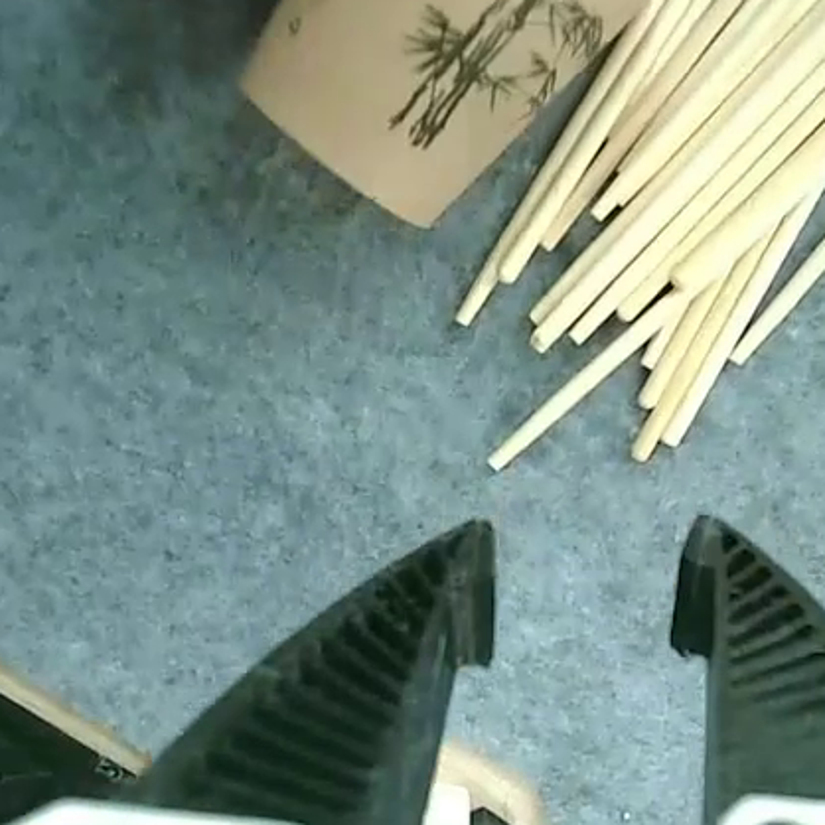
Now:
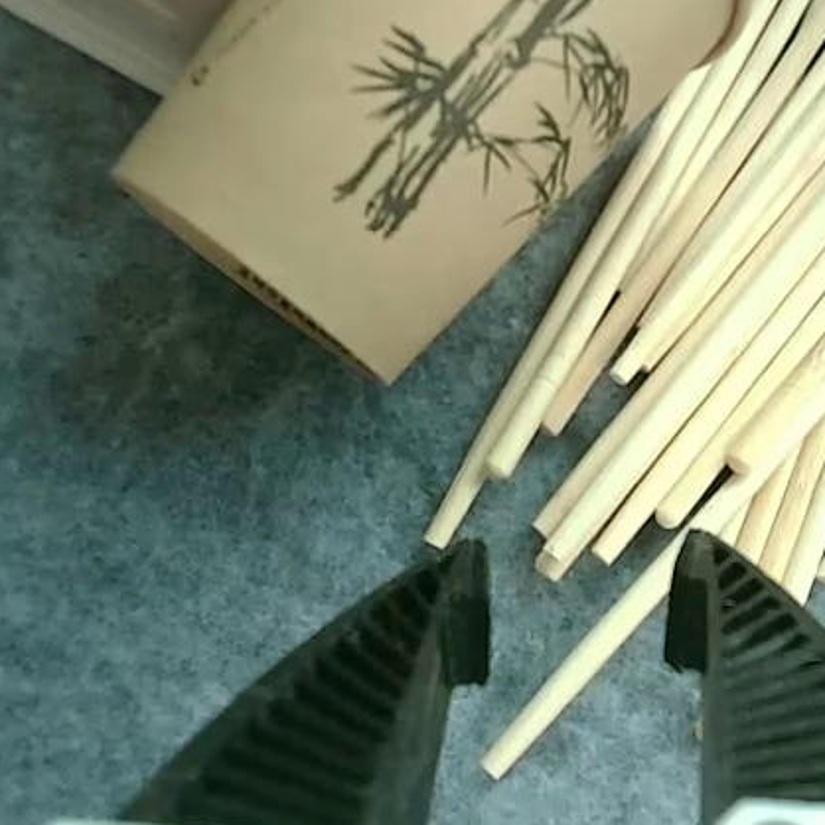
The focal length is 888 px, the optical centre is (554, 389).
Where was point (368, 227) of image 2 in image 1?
[411, 144]
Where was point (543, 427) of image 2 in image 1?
[541, 245]
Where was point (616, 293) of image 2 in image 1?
[606, 139]
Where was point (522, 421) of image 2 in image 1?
[525, 241]
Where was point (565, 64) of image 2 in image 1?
[551, 22]
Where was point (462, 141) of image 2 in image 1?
[475, 83]
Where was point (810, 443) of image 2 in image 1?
[739, 264]
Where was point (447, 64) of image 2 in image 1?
[464, 31]
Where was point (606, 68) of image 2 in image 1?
[584, 19]
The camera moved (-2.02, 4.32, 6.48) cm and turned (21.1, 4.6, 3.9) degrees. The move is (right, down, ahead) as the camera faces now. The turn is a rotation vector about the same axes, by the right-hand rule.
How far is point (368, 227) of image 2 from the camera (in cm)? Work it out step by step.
Same point in image 1: (411, 144)
Lens distortion: small
Corrected for the turn = (411, 144) rotated by (-21.1, -4.6, -3.9) degrees = (336, 489)
Parallax in y = 489 - 227 = 262 px
Pixels from centre = 489 - 389 = 100 px
Depth = (focal length × move down - pixels from centre × move ahead) / parallax = (888 × 4.32 - 100 × 6.48) / 262 = (3836.16 - 648) / 262 = 3188.16 / 262 = 12.2 cm
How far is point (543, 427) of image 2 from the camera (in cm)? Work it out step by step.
Same point in image 1: (541, 245)
Lens distortion: small
Corrected for the turn = (541, 245) rotated by (-21.1, -4.6, -3.9) degrees = (470, 580)
Parallax in y = 580 - 427 = 153 px
Pixels from centre = 580 - 389 = 191 px
Depth = (focal length × move down - pixels from centre × move ahead) / parallax = (888 × 4.32 - 191 × 6.48) / 153 = (3836.16 - 1237.68) / 153 = 2598.48 / 153 = 17.0 cm
